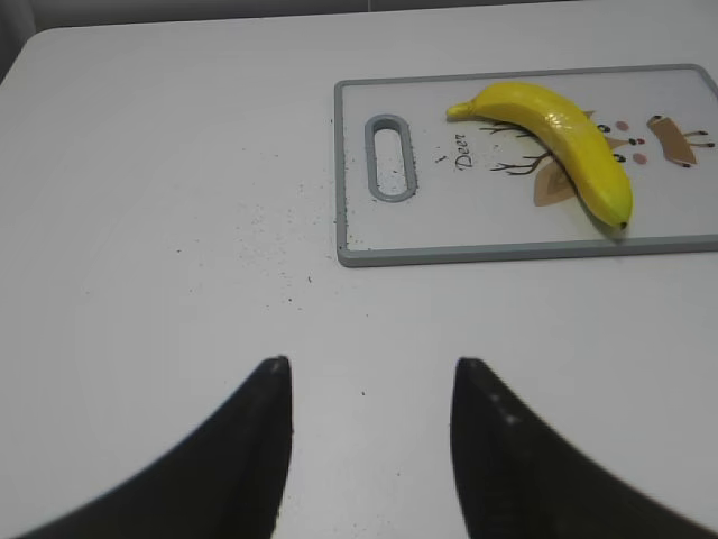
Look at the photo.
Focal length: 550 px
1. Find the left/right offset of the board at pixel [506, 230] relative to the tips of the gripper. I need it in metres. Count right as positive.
0.104
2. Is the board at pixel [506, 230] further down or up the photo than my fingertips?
up
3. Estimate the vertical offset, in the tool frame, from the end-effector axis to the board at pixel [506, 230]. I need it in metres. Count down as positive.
0.057
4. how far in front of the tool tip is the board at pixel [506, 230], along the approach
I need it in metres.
0.293
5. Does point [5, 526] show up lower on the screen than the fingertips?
yes
